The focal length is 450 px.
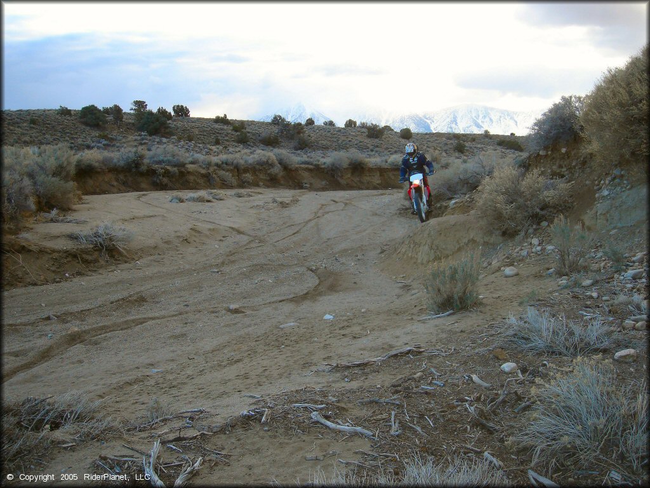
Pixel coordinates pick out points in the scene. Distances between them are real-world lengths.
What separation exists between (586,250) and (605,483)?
13.8ft

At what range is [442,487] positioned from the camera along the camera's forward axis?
7.79ft

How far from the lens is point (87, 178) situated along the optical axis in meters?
18.8

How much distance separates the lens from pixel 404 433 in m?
3.07

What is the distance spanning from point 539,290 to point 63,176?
46.7 ft

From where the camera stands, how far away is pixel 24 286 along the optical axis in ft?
26.9

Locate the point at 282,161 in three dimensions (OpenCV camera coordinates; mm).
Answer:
(-2366, -4607, 25328)

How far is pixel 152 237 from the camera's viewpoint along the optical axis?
36.6ft

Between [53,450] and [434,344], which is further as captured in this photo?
[434,344]

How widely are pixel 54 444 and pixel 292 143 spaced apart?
127 feet

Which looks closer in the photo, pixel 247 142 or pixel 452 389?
pixel 452 389

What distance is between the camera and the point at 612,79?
6.99 meters

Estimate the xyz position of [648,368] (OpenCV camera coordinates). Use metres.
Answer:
(2.38, 0.91, 3.33)

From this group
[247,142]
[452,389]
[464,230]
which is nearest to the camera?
[452,389]

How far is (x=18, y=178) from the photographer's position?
10547mm

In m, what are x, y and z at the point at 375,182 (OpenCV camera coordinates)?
(2.93, -3.56, 26.27)

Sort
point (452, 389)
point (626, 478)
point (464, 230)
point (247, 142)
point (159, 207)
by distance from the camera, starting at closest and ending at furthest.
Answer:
1. point (626, 478)
2. point (452, 389)
3. point (464, 230)
4. point (159, 207)
5. point (247, 142)

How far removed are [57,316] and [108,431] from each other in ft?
15.2

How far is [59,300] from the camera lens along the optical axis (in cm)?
775

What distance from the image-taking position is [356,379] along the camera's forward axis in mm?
4074

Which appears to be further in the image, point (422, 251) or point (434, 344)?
point (422, 251)

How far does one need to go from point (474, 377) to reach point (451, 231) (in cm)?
583

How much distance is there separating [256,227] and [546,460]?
11.9m
